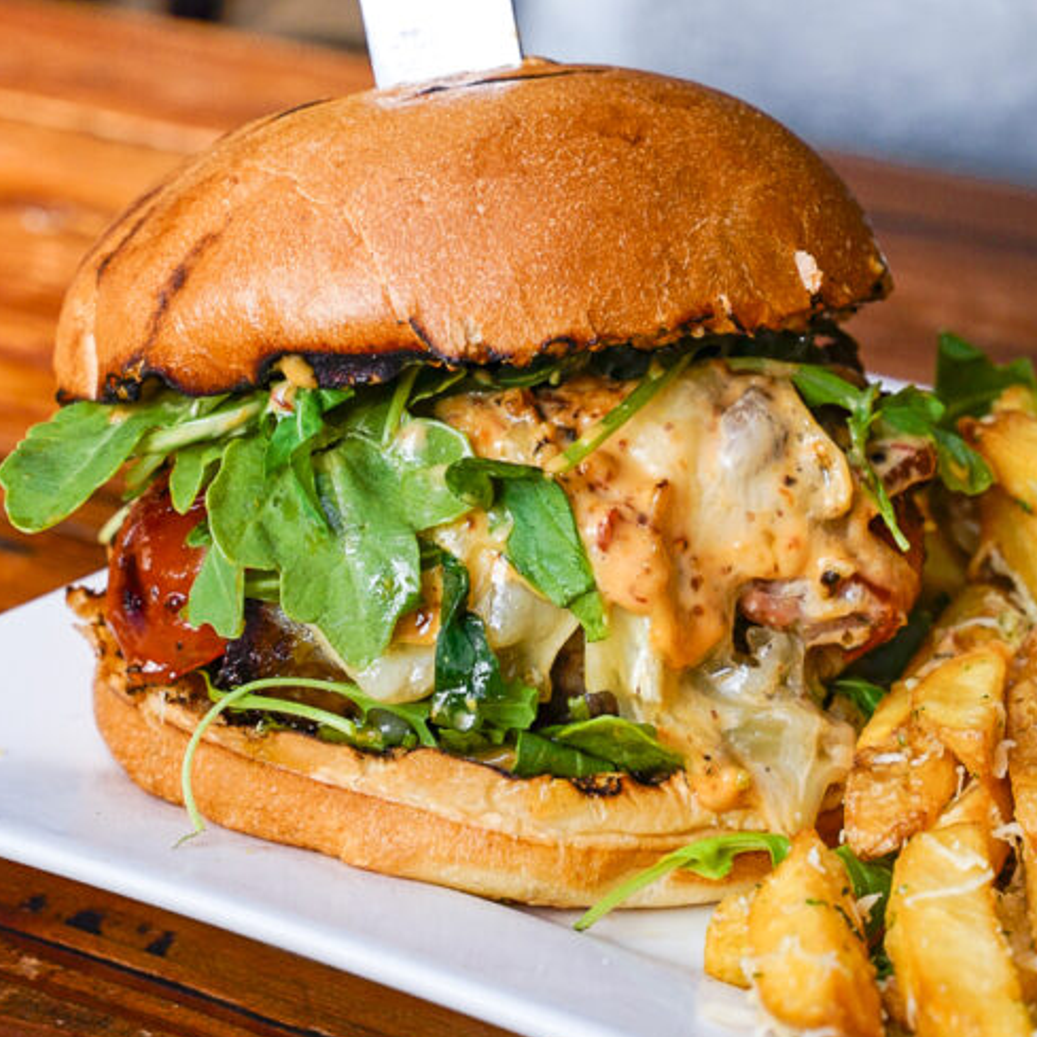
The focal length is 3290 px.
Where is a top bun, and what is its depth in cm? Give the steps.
Pixel: (467, 238)
Edges: (68, 289), (845, 191)
Size in the image = sqrt((845 - 68)^2 + (289 - 191)^2) = 783 px
Physical size ≈ 11.2 cm
Depth = focal length * physical size / size in the image = 3290 * 11.2 / 783 = 47.1 cm
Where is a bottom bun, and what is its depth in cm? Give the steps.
Pixel: (410, 800)
Edges: (98, 722), (749, 879)
Size in the image = sqrt((749 - 98)^2 + (879 - 722)^2) = 670 px
Physical size ≈ 9.5 cm
Depth = focal length * physical size / size in the image = 3290 * 9.5 / 670 = 46.6 cm
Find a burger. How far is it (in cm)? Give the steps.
Pixel: (488, 480)
Edges: (7, 486), (932, 465)
Size in the image = sqrt((932 - 7)^2 + (486 - 465)^2) = 925 px
Physical size ≈ 13.4 cm
Depth = focal length * physical size / size in the image = 3290 * 13.4 / 925 = 47.7 cm
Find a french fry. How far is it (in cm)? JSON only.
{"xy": [961, 961], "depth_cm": 40.8}
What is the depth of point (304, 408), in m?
0.471
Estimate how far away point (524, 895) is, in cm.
45.9
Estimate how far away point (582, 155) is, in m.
0.472
